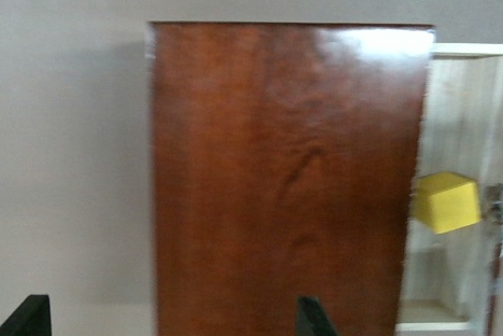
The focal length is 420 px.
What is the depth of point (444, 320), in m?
0.484
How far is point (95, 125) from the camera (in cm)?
60.1
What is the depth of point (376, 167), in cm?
39.7
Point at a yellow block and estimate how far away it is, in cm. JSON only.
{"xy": [447, 201], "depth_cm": 44.6}
